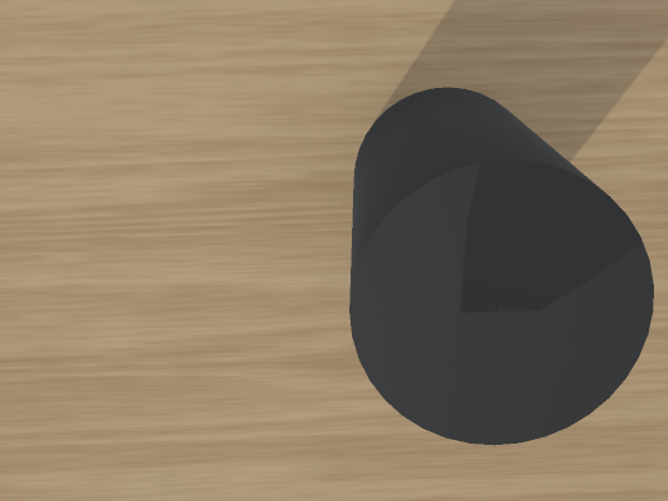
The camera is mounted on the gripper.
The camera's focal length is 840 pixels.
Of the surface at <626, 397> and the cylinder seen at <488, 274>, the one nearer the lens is the cylinder seen at <488, 274>.
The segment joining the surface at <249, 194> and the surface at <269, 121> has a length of 17 mm.
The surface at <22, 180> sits 188 mm from the camera.
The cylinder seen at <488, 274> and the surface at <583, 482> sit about 121 mm from each other.
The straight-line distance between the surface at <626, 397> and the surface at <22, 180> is 149 mm.
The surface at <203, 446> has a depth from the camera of 207 mm.
